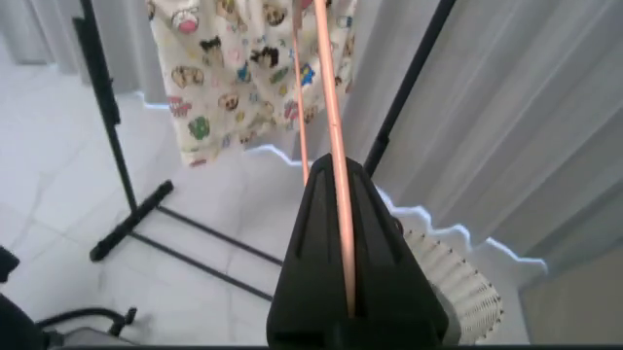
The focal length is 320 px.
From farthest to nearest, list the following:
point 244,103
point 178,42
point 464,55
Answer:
point 464,55 > point 244,103 > point 178,42

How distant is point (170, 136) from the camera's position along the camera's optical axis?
1.519 meters

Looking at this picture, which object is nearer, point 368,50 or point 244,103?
point 244,103

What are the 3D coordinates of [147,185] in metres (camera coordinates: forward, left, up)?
(1.304, 0.675, -0.040)

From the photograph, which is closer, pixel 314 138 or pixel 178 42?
pixel 178 42

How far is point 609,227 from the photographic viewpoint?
1.224 m

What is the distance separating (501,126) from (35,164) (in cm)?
181.9

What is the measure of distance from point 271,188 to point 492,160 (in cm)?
92.3

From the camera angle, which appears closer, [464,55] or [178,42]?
[178,42]

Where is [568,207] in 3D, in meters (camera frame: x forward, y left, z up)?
(1.235, -1.043, -0.129)

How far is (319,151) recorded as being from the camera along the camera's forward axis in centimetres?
150.3

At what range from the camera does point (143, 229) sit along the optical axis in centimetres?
116.0

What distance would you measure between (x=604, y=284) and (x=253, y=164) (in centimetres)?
142.5

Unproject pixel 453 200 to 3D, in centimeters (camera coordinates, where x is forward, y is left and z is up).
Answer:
(138.5, -64.0, -11.2)

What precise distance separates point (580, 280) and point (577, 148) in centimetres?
49.1

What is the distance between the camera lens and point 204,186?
136.2 cm

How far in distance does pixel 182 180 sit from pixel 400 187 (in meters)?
0.981

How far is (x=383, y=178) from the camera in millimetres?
1476

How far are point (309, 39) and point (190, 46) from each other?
0.230m

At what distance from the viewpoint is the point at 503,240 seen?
4.741ft

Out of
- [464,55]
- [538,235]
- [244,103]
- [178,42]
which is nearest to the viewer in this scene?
[178,42]

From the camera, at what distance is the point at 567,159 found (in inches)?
44.12

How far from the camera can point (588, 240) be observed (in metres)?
1.287
